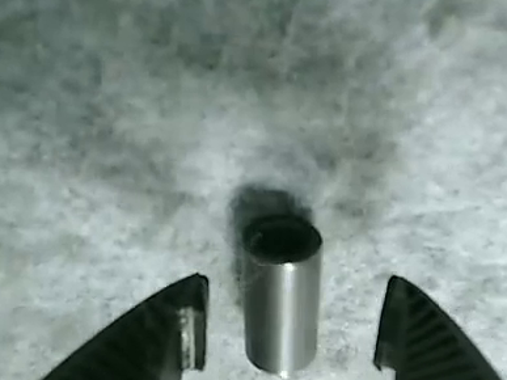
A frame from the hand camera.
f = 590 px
<question>how long the upright silver metal sleeve at <283, 292> is? Answer in millimeters.</question>
<answer>41mm</answer>
<question>Camera distance of the upright silver metal sleeve at <283, 292>? Answer in millimeters.</question>
<answer>126mm</answer>
<question>Would a 40mm slot accommodate the upright silver metal sleeve at <283, 292> widthwise? Yes or no?</question>
<answer>yes</answer>
